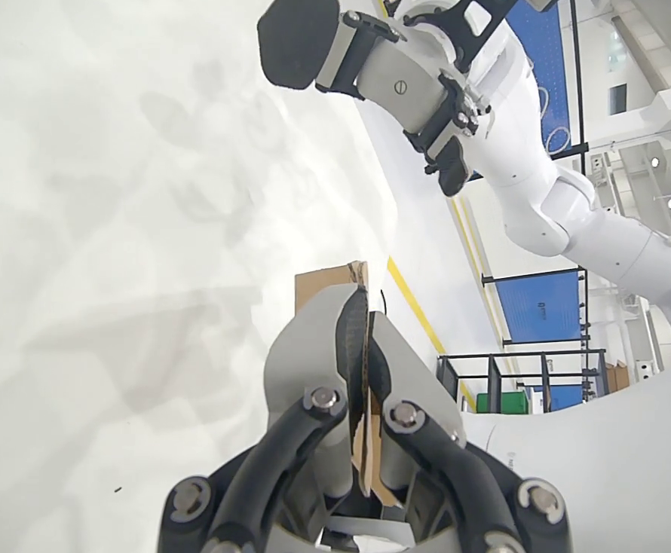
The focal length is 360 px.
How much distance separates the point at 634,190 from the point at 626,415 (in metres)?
5.91

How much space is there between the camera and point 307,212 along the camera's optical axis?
18.79 inches

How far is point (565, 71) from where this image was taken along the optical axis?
8.107 ft

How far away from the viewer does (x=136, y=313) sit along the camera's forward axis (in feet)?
0.88

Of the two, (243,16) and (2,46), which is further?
(243,16)

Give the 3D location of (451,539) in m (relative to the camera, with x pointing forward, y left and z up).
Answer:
(0.057, -0.021, -0.047)

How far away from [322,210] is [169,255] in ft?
0.81

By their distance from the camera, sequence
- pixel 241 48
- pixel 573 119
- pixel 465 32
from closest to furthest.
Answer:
pixel 465 32 → pixel 241 48 → pixel 573 119

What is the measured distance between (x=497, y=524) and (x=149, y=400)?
26.7 centimetres

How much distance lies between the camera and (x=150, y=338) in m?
0.27

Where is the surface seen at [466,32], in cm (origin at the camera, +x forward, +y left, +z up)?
(27.7, -9.8, 18.4)

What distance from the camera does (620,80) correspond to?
4.67 metres

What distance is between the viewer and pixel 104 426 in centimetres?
23.3

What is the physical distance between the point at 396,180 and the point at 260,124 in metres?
2.11

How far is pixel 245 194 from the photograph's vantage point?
0.38 m

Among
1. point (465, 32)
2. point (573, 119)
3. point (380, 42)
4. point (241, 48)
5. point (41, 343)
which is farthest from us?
point (573, 119)

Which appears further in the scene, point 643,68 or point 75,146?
point 643,68

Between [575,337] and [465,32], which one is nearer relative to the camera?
[465,32]

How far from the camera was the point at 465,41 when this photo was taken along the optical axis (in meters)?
0.28

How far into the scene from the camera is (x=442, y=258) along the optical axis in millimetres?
3005

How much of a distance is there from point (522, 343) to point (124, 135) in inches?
181.70

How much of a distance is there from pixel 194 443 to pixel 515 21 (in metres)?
3.05

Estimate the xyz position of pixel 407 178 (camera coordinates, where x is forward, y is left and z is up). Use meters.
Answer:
(2.568, -0.503, 0.677)
